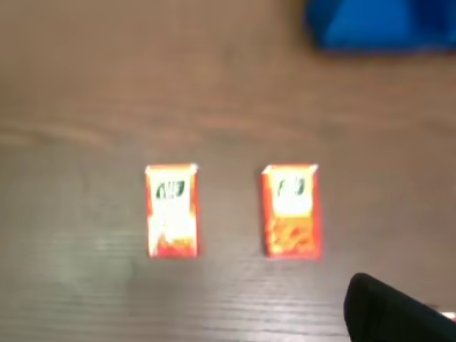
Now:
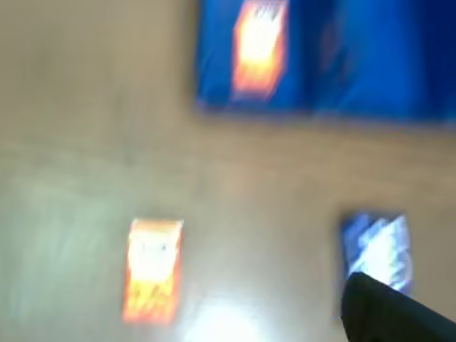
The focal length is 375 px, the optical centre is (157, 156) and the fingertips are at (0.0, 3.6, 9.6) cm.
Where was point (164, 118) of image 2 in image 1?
[279, 65]
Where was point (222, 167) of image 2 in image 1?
[344, 109]
